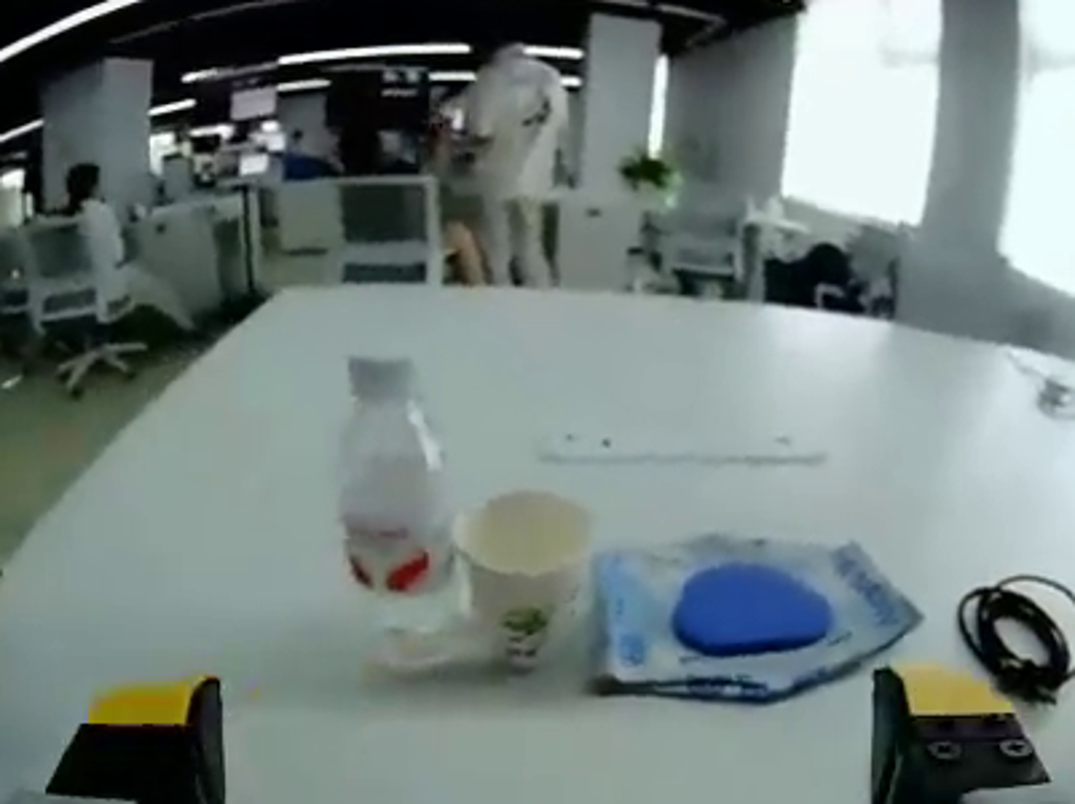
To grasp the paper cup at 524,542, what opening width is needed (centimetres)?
about 5.9 centimetres

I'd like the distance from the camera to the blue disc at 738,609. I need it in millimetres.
about 330 millimetres

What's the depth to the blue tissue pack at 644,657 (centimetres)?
about 30.2 centimetres

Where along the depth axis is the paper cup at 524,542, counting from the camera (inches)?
about 11.4 inches

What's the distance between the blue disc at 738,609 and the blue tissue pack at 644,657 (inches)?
about 2.9 inches

